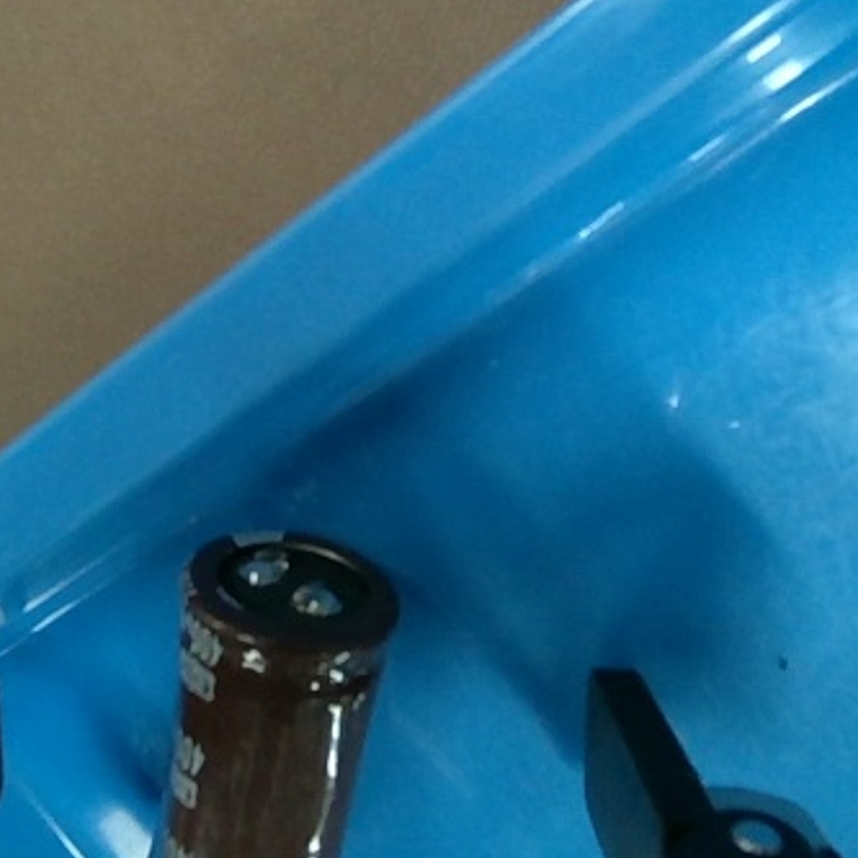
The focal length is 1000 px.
Input: From the gripper's perspective, how far above or below its aim is the blue tray @ x=557, y=209? (in meters) No need to be exact.
Output: Nudge it 0.08 m up.
Input: Robot, how far are your fingertips from the dark brown capacitor @ x=269, y=774? (in meters) No need to be exact.
Output: My estimate: 0.03 m.
Input: Gripper needs to go left or right to reach the blue tray @ x=557, y=209?
Output: Easy: right.
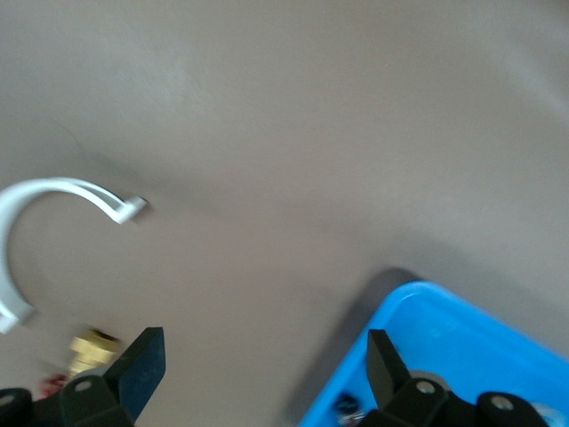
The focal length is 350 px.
Input: From the gripper's perspective, how far above or below its aim is the brass valve @ x=92, y=350? (in meters) No need to be exact.
Output: Nudge it 0.09 m down.
Input: Robot, how far are your fingertips from the white C-shaped clip @ x=5, y=213? (in meters) No need to be exact.
Output: My estimate: 0.32 m.
Input: Gripper needs to go left or right to reach the brass valve @ x=92, y=350?
Output: Easy: left.
